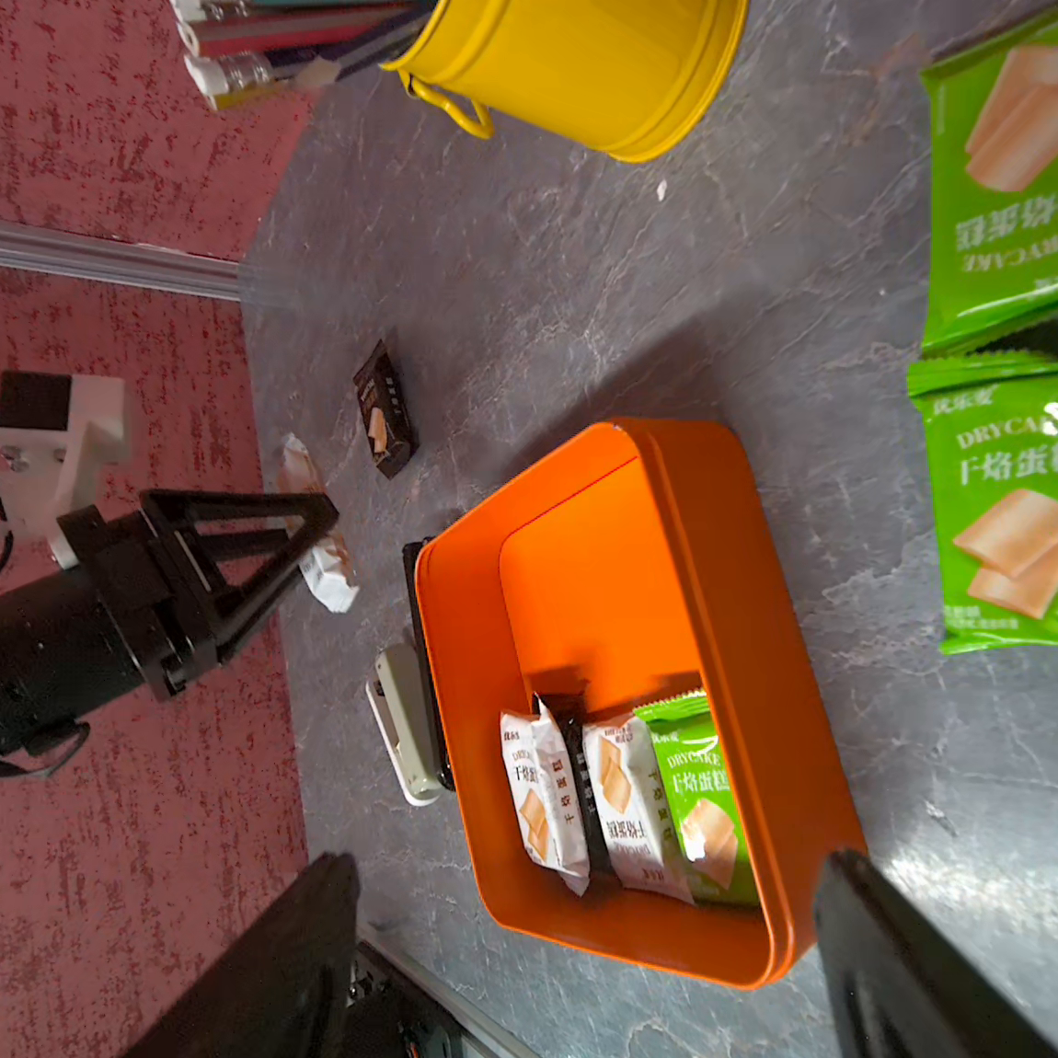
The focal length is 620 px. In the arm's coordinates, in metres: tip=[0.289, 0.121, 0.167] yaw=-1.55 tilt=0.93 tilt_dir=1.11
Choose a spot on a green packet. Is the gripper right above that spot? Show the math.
Green packet: pixel (1021, 411)
Going straight down, the gripper lands at: (962, 684)
Gap right in the image ≈ 0.017 m
Gap up in the image ≈ 0.077 m
Image right, in the arm's axes = (cos(yaw), sin(yaw)) = (cos(-1.55), sin(-1.55)) = (0.021, -1.000)
Image up, in the arm's axes = (-sin(yaw), cos(yaw)) = (1.000, 0.021)
Move = gap right × image right + gap up × image up = 0.017 × (0.021, -1.000) + 0.077 × (1.000, 0.021) = (0.077, -0.015) m
New position = tip + move = (0.289, 0.121) + (0.077, -0.015) = (0.366, 0.106) m
Length of the move = √(0.077² + (-0.015)²) = 0.078 m
Lined up (within 0.02 m)? 0.078 ≥ 0.02, so no
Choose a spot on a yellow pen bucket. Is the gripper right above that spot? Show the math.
Yellow pen bucket: pixel (610, 71)
Going straight down, the gripper lands at: (962, 684)
Gap right in the image ≈ -0.103 m
Gap up in the image ≈ 0.195 m
Image right, in the arm's axes = (cos(yaw), sin(yaw)) = (cos(-1.55), sin(-1.55)) = (0.021, -1.000)
Image up, in the arm's axes = (-sin(yaw), cos(yaw)) = (1.000, 0.021)
Move = gap right × image right + gap up × image up = -0.103 × (0.021, -1.000) + 0.195 × (1.000, 0.021) = (0.193, 0.107) m
New position = tip + move = (0.289, 0.121) + (0.193, 0.107) = (0.482, 0.228) m
Length of the move = √(0.193² + 0.107²) = 0.221 m
Lined up (within 0.02 m)? 0.221 ≥ 0.02, so no
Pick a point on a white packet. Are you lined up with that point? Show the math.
White packet: pixel (622, 753)
Going straight down, the gripper lands at: (962, 684)
Gap right in the image ≈ -0.128 m
Gap up in the image ≈ -0.056 m
Image right, in the arm's axes = (cos(yaw), sin(yaw)) = (cos(-1.55), sin(-1.55)) = (0.021, -1.000)
Image up, in the arm's axes = (-sin(yaw), cos(yaw)) = (1.000, 0.021)
Move = gap right × image right + gap up × image up = -0.128 × (0.021, -1.000) + (-0.056) × (1.000, 0.021) = (-0.059, 0.127) m
New position = tip + move = (0.289, 0.121) + (-0.059, 0.127) = (0.230, 0.248) m
Length of the move = √((-0.059)² + 0.127²) = 0.140 m
Lined up (within 0.02 m)? 0.140 ≥ 0.02, so no
